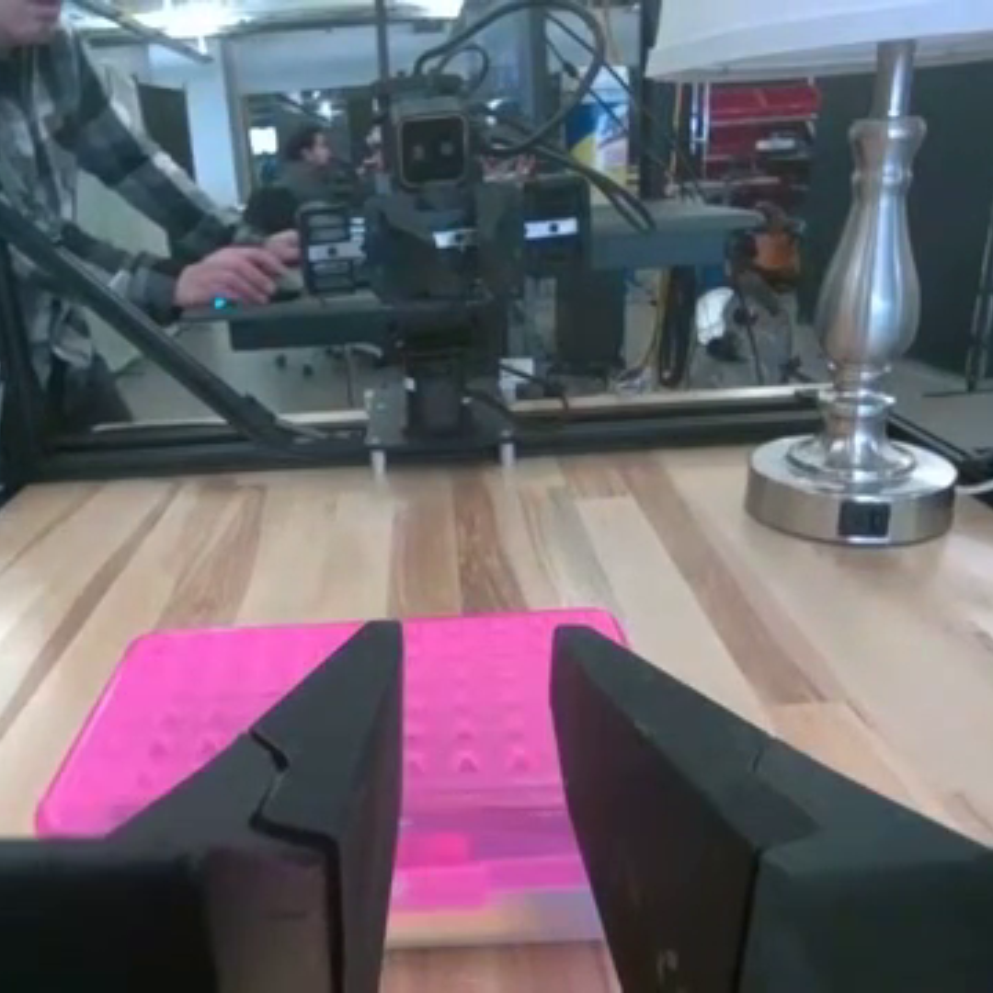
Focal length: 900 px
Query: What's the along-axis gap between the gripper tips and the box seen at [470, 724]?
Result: Roughly 0.16 m ahead of the tips.
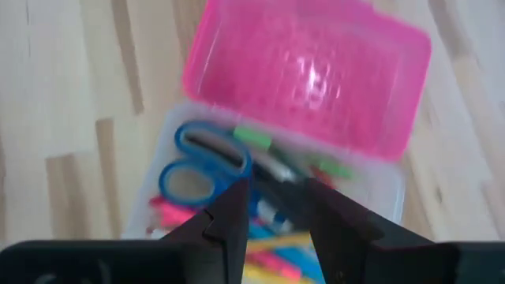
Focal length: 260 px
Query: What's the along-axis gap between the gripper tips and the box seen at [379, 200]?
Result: Roughly 0.13 m ahead of the tips.
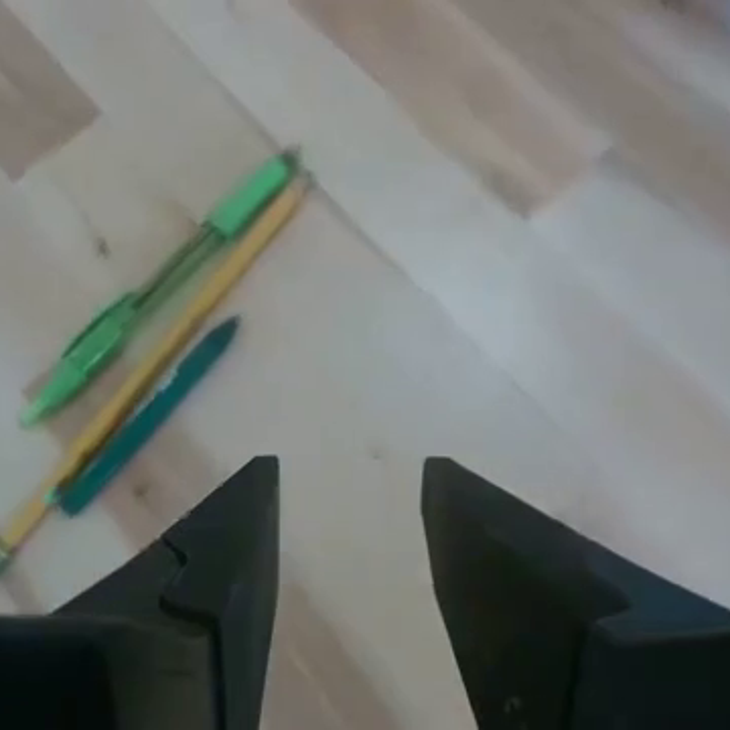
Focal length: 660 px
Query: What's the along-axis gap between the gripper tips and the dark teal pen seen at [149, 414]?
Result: Roughly 0.12 m ahead of the tips.
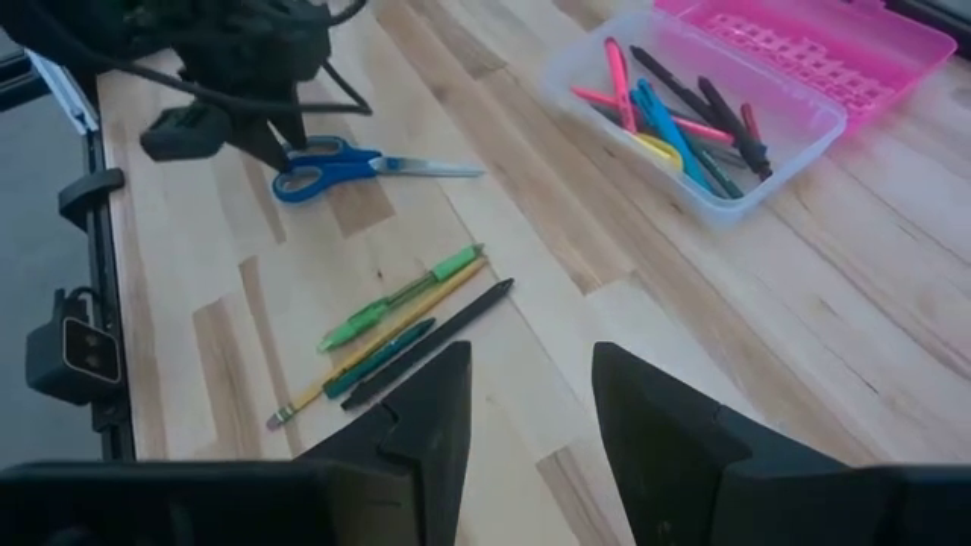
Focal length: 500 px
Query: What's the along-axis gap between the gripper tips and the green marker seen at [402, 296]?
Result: Roughly 0.24 m ahead of the tips.
